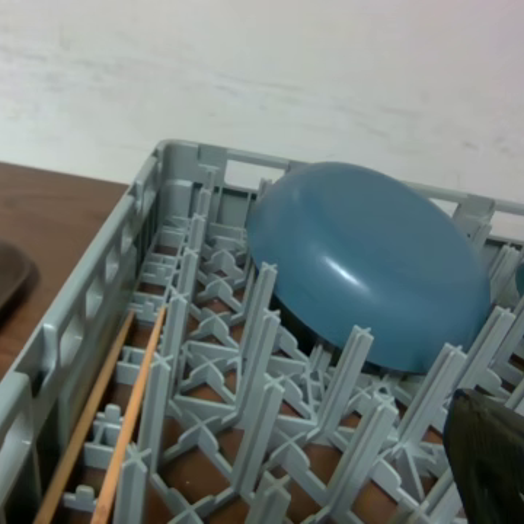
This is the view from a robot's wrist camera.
How far does the hand have to reach forward to get level with the dark blue bowl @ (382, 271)? Reply in plain English.
Moving straight along its axis, the tool tip reaches the level of the dark blue bowl after 207 mm.

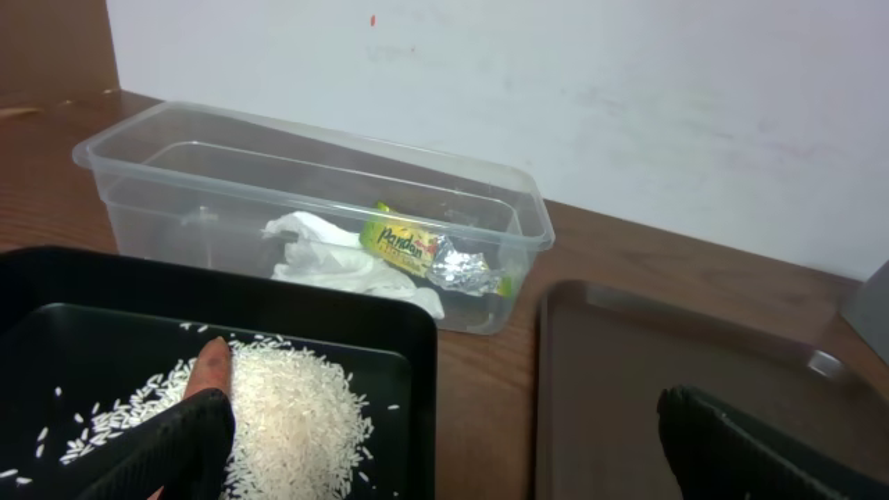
How far does the hand have to reach forward to get level with the black tray @ (97, 307)? Reply in plain English.
Moving straight along its axis, the tool tip reaches the level of the black tray @ (97, 307) after 182 mm.

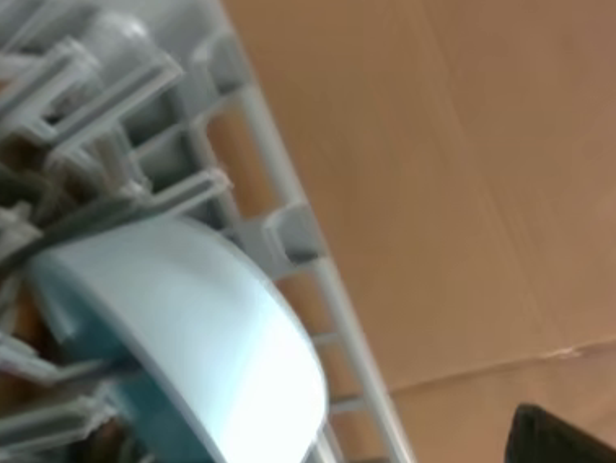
How far does the hand have to reach forward to get level with the light blue cup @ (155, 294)? Reply in plain English.
Moving straight along its axis, the tool tip reaches the level of the light blue cup after 67 mm.

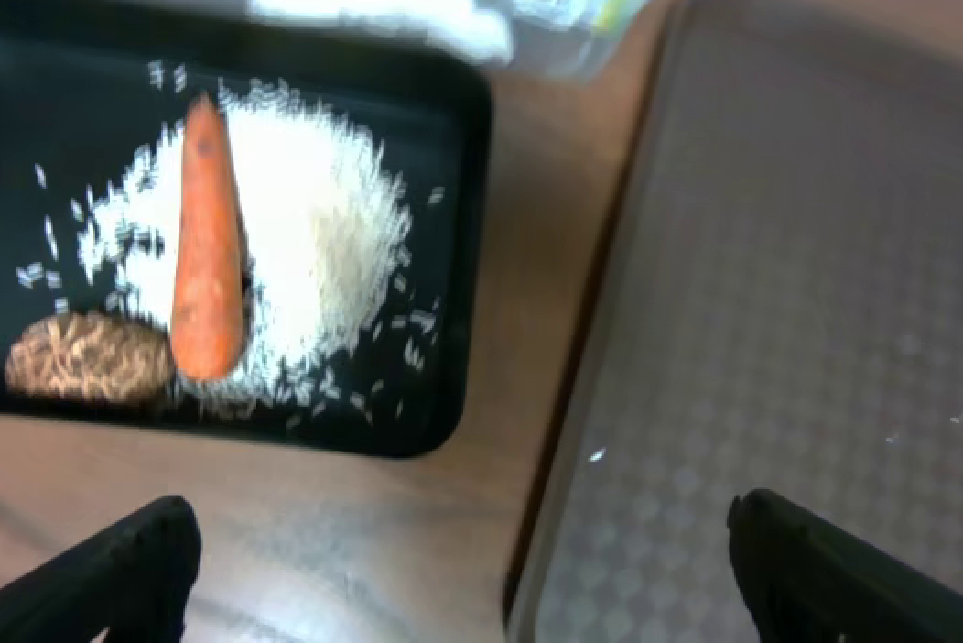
How far does the hand have to reach forward to get level with the black tray @ (11, 87)? Reply in plain English.
Moving straight along its axis, the tool tip reaches the level of the black tray @ (11, 87) after 232 mm.

